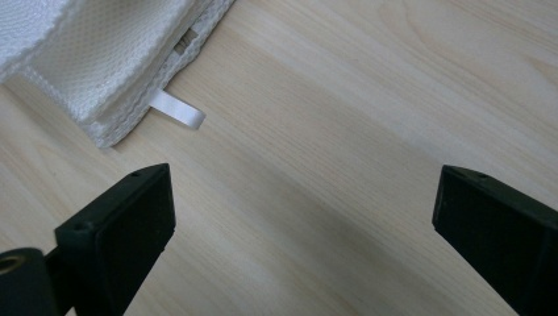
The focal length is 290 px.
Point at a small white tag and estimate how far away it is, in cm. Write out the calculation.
Position in the image: (178, 109)
Edge pixels: (153, 96), (202, 122)
Size in the image = √((202 - 153)² + (122 - 96)²) = 55 px
Physical size ≈ 3.2 cm
Depth = focal length × physical size / size in the image = 290 × 3.2 / 55 = 16.9 cm
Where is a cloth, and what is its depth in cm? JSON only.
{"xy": [99, 59], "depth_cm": 14.3}
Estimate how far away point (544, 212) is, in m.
0.063
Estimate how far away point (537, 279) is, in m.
0.061
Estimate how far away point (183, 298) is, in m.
0.148
